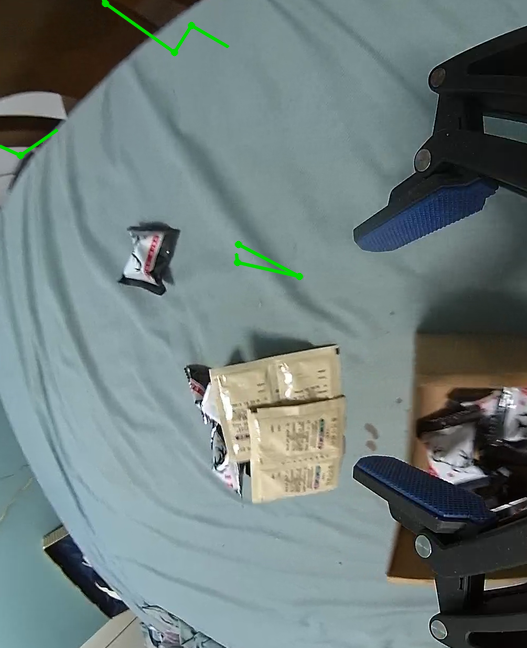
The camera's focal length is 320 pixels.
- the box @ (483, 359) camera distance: 13.7 centimetres
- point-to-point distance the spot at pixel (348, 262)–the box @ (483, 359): 10.7 centimetres
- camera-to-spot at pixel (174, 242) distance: 26.2 centimetres
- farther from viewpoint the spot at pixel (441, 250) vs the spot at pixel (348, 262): the spot at pixel (348, 262)
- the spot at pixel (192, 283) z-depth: 26.6 centimetres
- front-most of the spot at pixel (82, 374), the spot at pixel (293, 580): the spot at pixel (293, 580)
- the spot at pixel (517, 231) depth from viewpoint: 15.1 centimetres
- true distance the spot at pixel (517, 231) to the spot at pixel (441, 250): 5.6 centimetres
